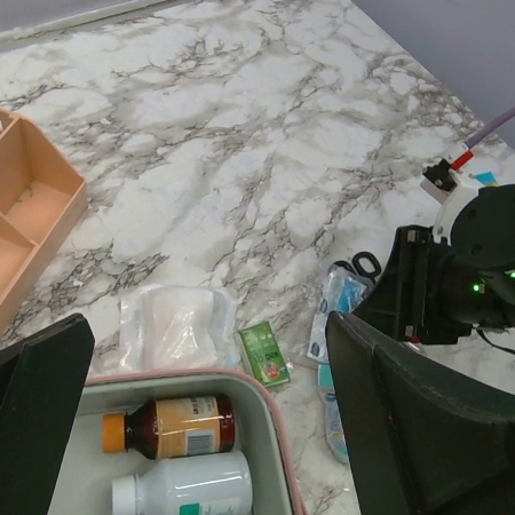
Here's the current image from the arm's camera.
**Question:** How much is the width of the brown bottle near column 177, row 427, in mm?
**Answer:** 41 millimeters.

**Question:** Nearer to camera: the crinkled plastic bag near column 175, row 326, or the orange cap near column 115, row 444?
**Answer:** The orange cap.

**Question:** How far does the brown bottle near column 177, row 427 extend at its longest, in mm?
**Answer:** 98 millimeters.

